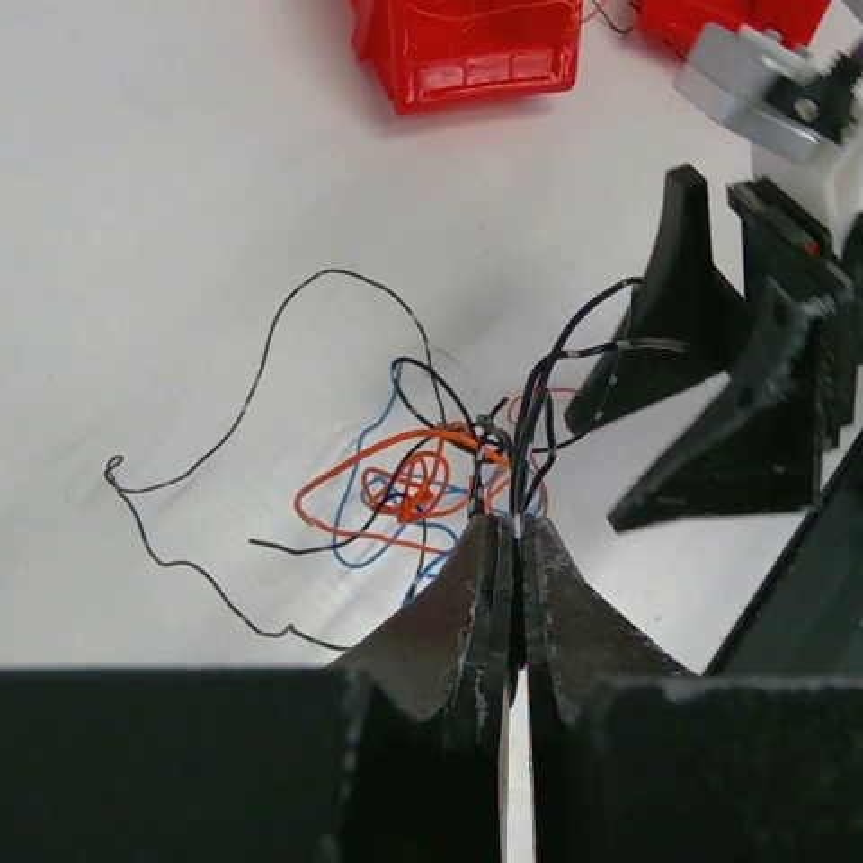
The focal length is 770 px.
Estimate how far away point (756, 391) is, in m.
0.264
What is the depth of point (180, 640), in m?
0.356
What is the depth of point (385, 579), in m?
0.396
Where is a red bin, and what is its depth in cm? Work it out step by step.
Position in the image: (462, 53)
Edge pixels: (360, 56), (576, 56)
Size in pixels = 576 - 360 = 216 px
Physical size: about 12.9 cm
Distance from the camera = focal length * physical size / size in pixels = 770 * 12.9 / 216 = 46.0 cm
